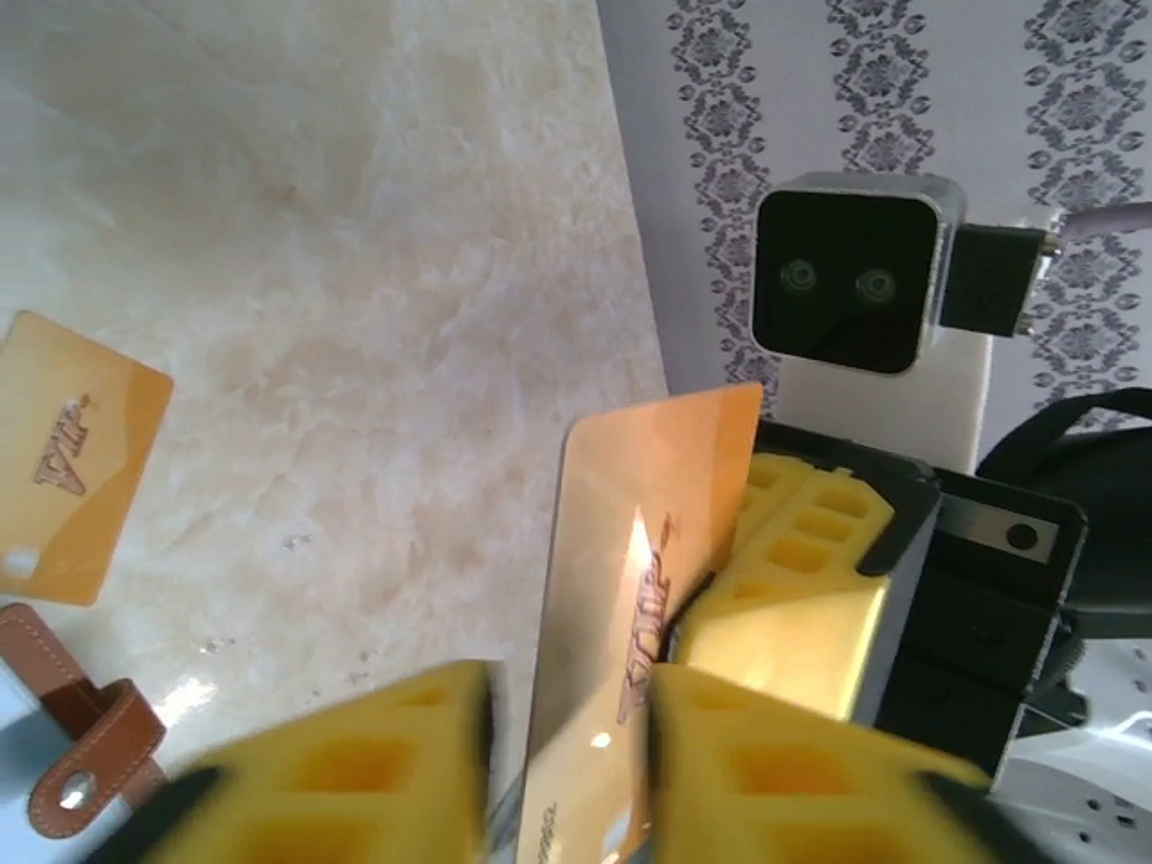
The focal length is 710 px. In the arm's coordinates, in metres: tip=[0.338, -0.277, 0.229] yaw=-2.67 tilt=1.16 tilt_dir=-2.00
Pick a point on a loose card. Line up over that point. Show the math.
Loose card: pixel (69, 459)
Where the gripper would land: left of the picture
Offset right in the picture ~ 0.035 m
Offset up in the picture ~ 0.047 m
Picture right, in the arm's axes = (cos(yaw), sin(yaw)) = (cos(-2.67), sin(-2.67)) = (-0.891, -0.454)
Picture up, in the arm's axes = (-sin(yaw), cos(yaw)) = (0.454, -0.891)
Move = offset right * picture right + offset up * picture up = 0.035 * (-0.891, -0.454) + 0.047 * (0.454, -0.891) = (-0.010, -0.058) m
Target = tip + move = (0.338, -0.277) + (-0.010, -0.058) = (0.328, -0.335) m
Length of the move = sqrt((-0.010)**2 + (-0.058)**2) = 0.059 m
Lined up to begin with (within 0.02 m)? 0.059 >= 0.02, so no
